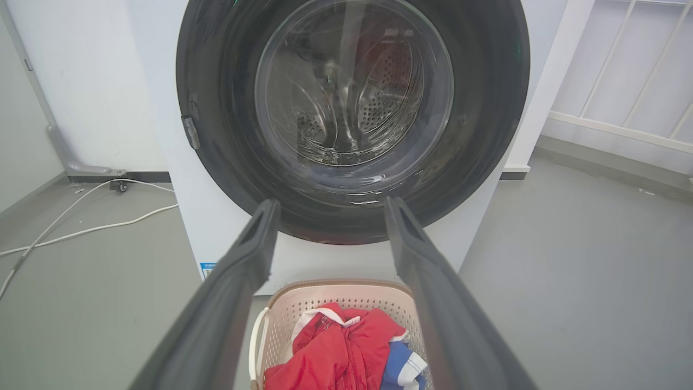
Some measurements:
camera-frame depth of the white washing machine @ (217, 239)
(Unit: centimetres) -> 52.2 cm
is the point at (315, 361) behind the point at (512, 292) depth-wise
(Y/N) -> N
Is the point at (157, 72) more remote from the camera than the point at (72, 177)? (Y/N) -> N
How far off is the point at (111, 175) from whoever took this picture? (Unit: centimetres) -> 100.5 cm
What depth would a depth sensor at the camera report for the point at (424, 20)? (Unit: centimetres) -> 34.5 cm
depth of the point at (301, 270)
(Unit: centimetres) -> 59.1 cm
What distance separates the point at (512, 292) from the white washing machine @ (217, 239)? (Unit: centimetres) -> 76.3 cm
